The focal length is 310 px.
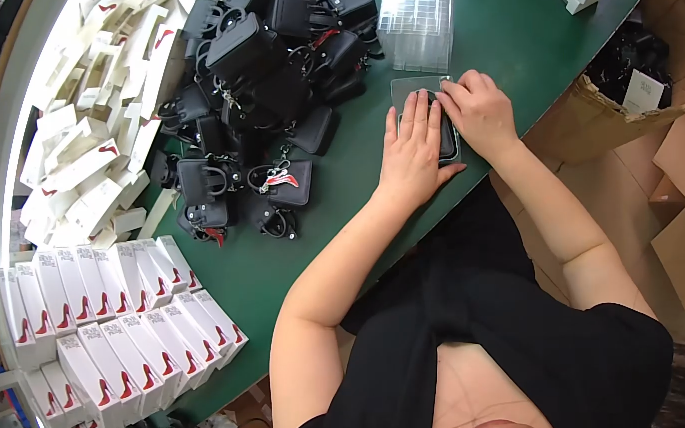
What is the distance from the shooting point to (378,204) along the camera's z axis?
1.256ft

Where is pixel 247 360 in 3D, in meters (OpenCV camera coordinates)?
(-0.200, 0.298, 0.559)

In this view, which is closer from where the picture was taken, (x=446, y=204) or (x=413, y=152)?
(x=413, y=152)

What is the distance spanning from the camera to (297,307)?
361 millimetres

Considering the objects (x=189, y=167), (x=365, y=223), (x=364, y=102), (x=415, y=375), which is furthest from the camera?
(x=364, y=102)

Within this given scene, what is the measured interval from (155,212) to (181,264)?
15.3 cm

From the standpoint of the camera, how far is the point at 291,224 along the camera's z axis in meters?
0.503

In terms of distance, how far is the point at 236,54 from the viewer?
30.5 centimetres

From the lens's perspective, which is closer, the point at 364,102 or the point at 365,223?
the point at 365,223

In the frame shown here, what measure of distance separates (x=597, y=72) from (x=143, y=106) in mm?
999

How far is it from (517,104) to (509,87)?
0.031 m

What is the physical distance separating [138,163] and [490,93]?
0.707 metres

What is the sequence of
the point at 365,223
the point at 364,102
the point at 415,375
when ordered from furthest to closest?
1. the point at 364,102
2. the point at 365,223
3. the point at 415,375

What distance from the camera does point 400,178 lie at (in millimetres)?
384

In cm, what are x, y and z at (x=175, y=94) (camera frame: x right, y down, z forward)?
(-31.6, -21.3, 47.9)

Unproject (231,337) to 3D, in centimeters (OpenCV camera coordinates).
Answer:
(-21.3, 22.9, 51.9)

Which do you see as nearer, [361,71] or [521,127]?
[521,127]

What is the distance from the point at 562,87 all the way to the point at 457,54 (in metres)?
0.184

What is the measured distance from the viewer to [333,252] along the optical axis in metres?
0.377

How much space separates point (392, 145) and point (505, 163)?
153 mm

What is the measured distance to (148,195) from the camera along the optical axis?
62.0 cm

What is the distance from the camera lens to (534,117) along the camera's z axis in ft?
1.291

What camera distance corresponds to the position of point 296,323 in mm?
349
